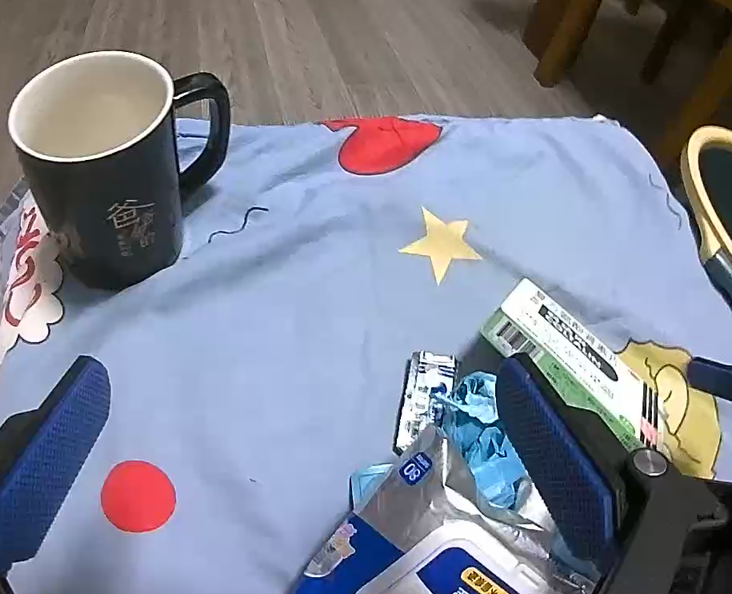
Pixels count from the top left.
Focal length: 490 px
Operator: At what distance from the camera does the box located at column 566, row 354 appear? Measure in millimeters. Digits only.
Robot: 236
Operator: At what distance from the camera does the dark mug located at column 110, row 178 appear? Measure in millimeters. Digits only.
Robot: 184
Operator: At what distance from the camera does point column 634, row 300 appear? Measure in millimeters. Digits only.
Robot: 319
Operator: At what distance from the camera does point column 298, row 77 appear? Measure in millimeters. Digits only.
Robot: 750
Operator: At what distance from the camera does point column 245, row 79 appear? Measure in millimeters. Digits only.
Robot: 731
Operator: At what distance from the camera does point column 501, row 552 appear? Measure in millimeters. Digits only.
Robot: 170
